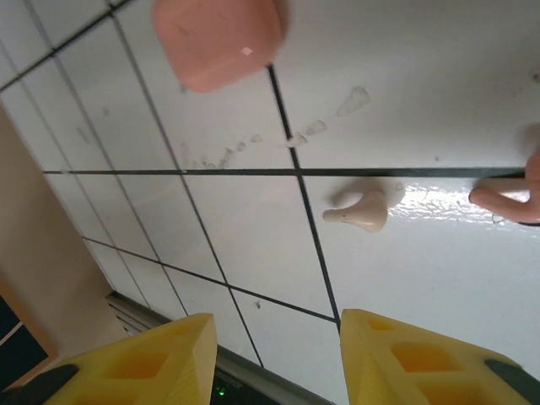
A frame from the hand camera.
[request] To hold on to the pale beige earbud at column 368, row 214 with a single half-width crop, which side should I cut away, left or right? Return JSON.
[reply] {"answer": "left"}
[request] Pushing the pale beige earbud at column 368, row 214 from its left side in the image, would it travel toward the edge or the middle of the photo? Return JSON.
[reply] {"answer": "the edge"}
